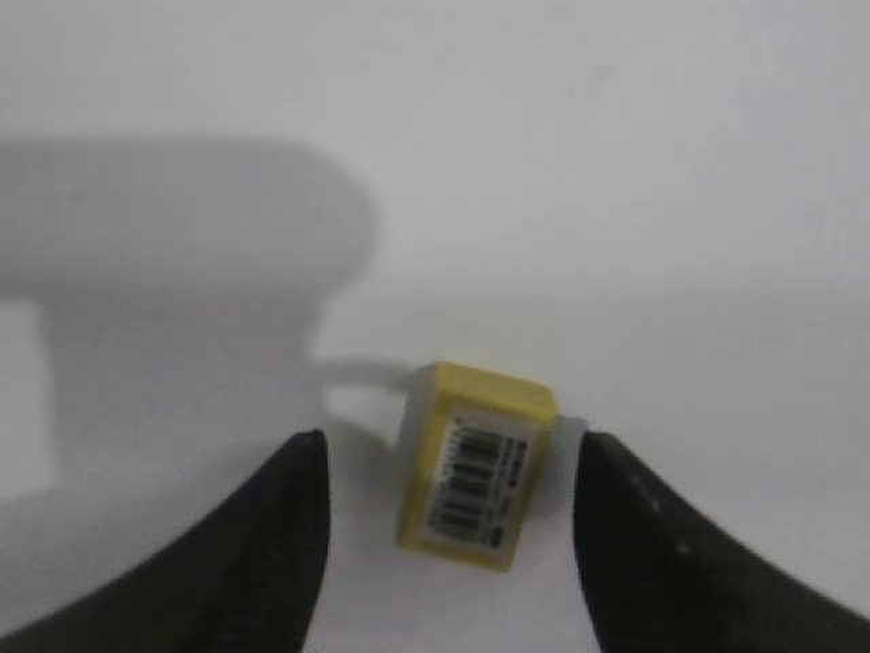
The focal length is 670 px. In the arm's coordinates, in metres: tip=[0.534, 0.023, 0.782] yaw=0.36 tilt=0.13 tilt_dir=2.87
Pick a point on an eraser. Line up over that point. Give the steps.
Eraser: pixel (477, 464)
Where the gripper would land: (448, 478)
Error right in the image ≈ 0.006 m
Error up in the image ≈ 0.007 m
Image right, in the arm's axes = (cos(yaw), sin(yaw)) = (cos(0.36), sin(0.36)) = (0.936, 0.352)
Image up, in the arm's axes = (-sin(yaw), cos(yaw)) = (-0.352, 0.936)
Move = error right * image right + error up * image up = 0.006 * (0.936, 0.352) + 0.007 * (-0.352, 0.936) = (0.003, 0.009) m
Target = tip + move = (0.534, 0.023) + (0.003, 0.009) = (0.537, 0.032) m
Length of the move = sqrt(0.003^2 + 0.009^2) = 0.009 m
Lined up before moving (within 0.02 m)? 0.009 < 0.02, so yes
